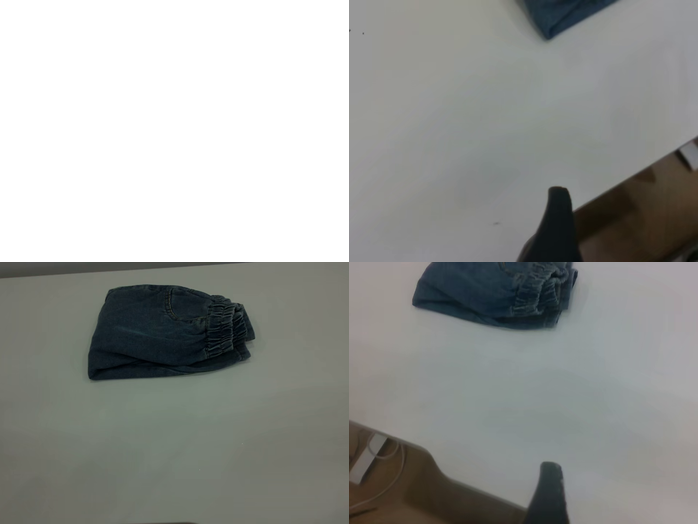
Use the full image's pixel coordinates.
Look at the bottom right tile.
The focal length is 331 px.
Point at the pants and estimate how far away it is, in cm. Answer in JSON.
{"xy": [475, 290], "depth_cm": 61.2}
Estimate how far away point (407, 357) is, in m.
0.57
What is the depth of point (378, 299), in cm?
63.8
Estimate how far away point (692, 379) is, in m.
0.52
